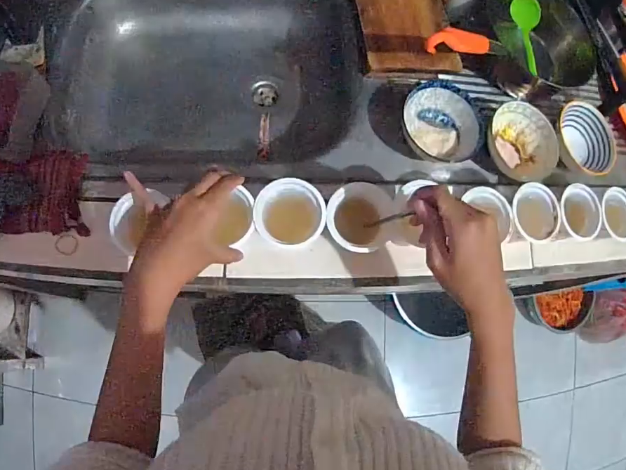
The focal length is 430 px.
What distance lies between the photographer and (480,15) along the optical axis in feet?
1.825

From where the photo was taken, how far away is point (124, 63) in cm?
65.8

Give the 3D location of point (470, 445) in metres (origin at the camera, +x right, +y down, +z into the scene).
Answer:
(0.170, 0.222, 0.395)

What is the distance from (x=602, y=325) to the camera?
1.357 meters

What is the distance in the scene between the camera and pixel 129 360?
33.6 cm

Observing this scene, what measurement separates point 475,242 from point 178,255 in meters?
0.239

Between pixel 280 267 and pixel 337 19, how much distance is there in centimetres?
39.2

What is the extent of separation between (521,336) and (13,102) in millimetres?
1610

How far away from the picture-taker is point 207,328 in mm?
1338

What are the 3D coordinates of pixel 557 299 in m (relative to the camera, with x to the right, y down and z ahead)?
(0.892, 0.250, 1.380)

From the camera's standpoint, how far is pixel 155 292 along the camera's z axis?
1.093 feet

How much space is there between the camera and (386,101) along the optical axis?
570 millimetres

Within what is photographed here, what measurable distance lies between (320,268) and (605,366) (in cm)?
153.6

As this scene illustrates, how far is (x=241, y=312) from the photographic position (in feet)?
4.482

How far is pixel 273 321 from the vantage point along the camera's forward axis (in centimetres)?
136.2

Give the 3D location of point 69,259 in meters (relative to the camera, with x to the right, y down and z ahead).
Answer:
(-0.303, 0.036, 0.481)
